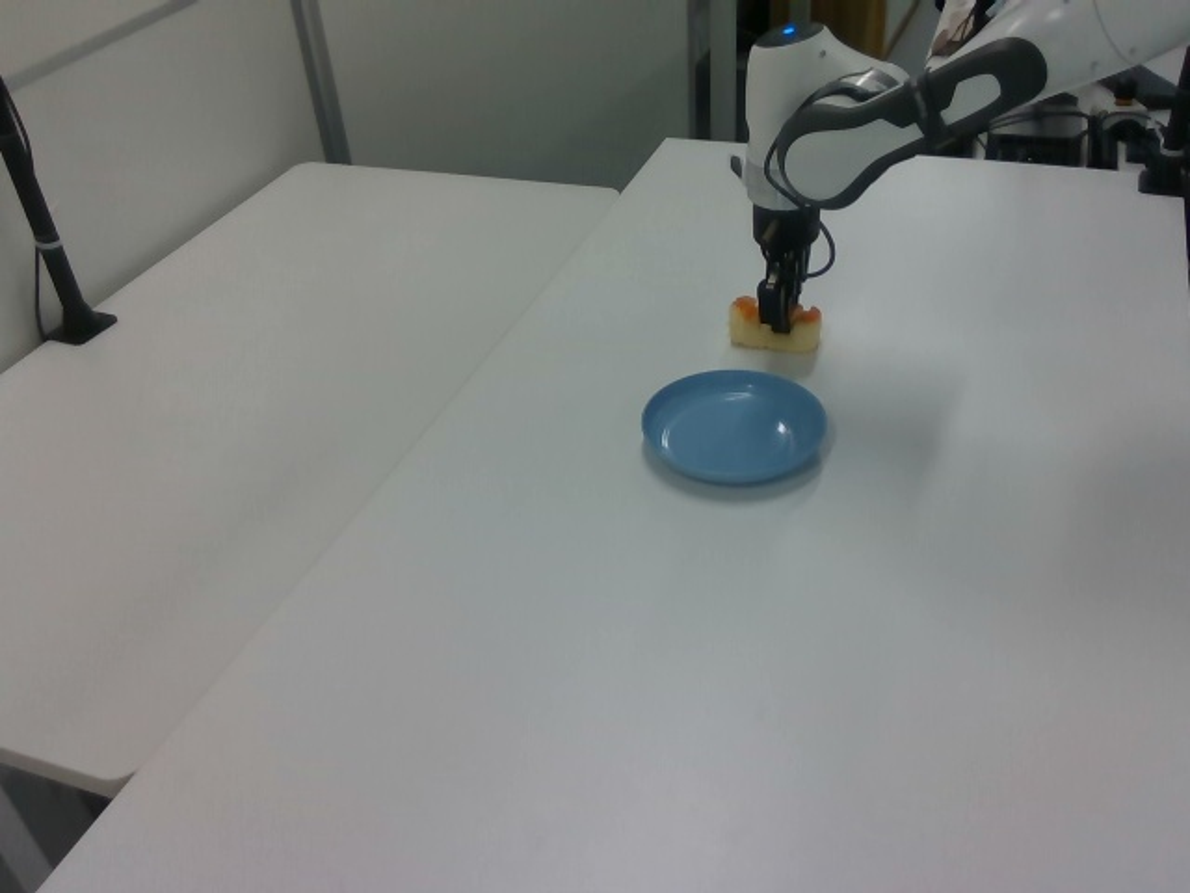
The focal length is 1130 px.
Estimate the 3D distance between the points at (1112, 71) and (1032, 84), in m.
0.072
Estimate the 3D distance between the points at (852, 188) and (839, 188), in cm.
1.2
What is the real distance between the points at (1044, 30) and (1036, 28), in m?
0.006
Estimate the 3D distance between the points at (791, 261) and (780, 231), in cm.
5.3
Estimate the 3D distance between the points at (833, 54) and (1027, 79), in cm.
22.3
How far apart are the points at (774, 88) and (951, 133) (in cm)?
20.9
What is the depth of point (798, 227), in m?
1.246
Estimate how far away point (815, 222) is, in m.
1.258
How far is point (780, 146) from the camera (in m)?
1.097
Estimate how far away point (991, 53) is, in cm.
95.7
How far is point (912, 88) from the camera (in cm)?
99.9
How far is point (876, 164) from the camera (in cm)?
104.9
